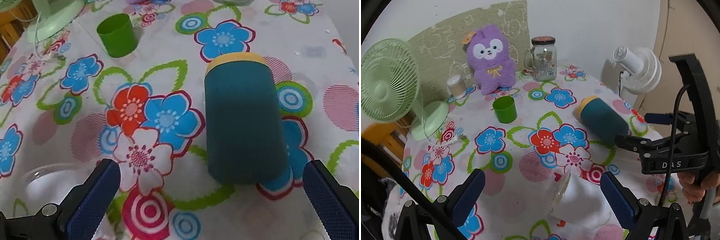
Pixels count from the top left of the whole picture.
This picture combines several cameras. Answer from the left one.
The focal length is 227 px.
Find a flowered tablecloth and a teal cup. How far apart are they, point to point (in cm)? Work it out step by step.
Flowered tablecloth: at (47, 126), depth ~ 24.6 cm
Teal cup: at (242, 122), depth ~ 16.9 cm
Gap in the image plane ~ 24.5 cm
Depth gap = 24.6 - 16.9 = 7.7 cm
Straight-line distance = sqrt(gap in the image plane**2 + depth gap**2) = sqrt(24.5**2 + 7.7**2) = 25.7 cm
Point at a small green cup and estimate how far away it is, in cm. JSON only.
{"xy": [117, 34], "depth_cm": 28.1}
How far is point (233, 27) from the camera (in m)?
0.32
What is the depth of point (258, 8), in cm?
35.2
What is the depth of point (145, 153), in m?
0.21
